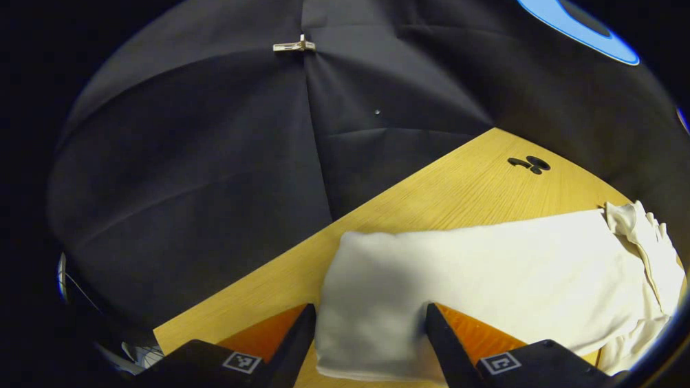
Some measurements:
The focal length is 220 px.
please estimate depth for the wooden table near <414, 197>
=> About 249 mm
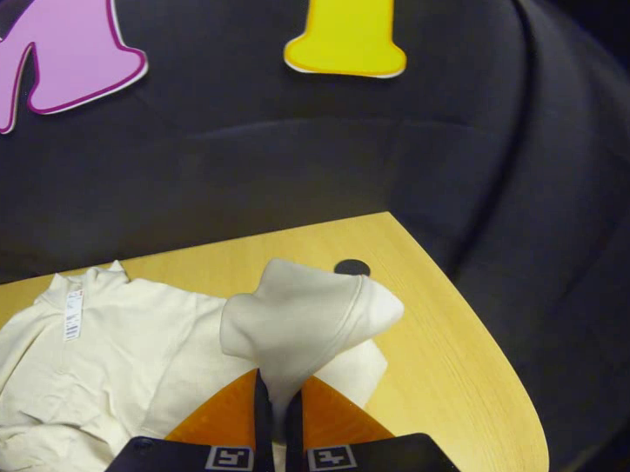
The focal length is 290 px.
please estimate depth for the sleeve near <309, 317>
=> About 149 mm
